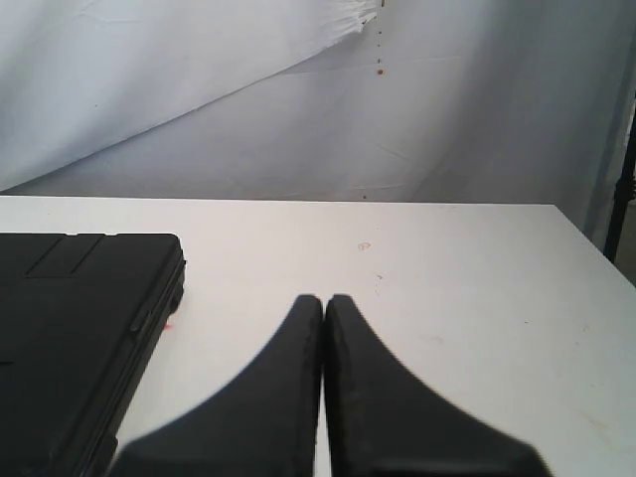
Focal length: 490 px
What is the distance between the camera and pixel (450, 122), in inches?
About 37.6 in from the camera.
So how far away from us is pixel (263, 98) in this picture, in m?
Its depth is about 0.931 m.
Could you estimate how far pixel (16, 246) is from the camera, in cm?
It's about 46.1 cm away.
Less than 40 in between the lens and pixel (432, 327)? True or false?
true
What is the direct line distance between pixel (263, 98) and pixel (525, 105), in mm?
It comes to 495 mm.
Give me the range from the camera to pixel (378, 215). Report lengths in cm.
Around 66.8 cm.
